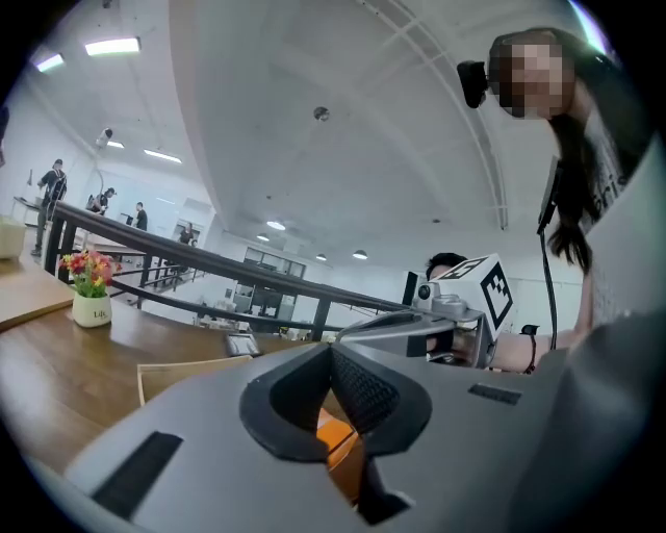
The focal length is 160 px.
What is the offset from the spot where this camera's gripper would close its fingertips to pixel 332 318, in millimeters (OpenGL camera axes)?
(61, -2026, -5958)

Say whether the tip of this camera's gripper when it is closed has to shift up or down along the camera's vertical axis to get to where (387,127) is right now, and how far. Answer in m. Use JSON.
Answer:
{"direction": "up", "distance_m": 2.003}

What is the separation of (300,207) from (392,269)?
4.413 meters

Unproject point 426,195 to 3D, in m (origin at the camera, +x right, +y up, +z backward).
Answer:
(1.884, 1.399, -2.675)

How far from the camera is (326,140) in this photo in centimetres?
210.9

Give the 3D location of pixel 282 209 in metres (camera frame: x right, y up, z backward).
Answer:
(-1.374, 1.604, -4.238)

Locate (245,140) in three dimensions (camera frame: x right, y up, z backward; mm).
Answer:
(-1431, 2109, -2017)

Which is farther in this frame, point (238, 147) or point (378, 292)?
point (378, 292)

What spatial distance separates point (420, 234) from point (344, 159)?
281.0 cm

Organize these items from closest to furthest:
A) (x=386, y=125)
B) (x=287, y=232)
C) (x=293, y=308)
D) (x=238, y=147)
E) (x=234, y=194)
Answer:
(x=386, y=125) → (x=238, y=147) → (x=234, y=194) → (x=287, y=232) → (x=293, y=308)

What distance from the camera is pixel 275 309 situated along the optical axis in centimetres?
663.3

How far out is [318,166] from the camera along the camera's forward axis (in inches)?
104.09

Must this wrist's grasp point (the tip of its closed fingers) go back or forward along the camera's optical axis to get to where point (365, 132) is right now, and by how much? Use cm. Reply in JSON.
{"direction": "forward", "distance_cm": 176.7}

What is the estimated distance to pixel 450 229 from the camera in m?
3.330

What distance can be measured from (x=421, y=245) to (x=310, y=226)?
3468 mm

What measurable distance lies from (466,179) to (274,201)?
4307 mm

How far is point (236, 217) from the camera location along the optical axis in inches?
192.72

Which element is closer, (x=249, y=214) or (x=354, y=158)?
(x=354, y=158)

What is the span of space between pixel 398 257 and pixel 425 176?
3.510 meters

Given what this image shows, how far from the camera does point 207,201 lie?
381.0cm

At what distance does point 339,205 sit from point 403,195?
1473 millimetres

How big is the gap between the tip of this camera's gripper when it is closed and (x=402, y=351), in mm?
54

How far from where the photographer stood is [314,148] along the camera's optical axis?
228.8 cm

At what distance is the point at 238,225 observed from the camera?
17.663 feet

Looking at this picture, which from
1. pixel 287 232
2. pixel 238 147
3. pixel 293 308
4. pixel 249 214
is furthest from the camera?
pixel 293 308

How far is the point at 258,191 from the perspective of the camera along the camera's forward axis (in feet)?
11.623

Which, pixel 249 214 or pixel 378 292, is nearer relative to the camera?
pixel 249 214
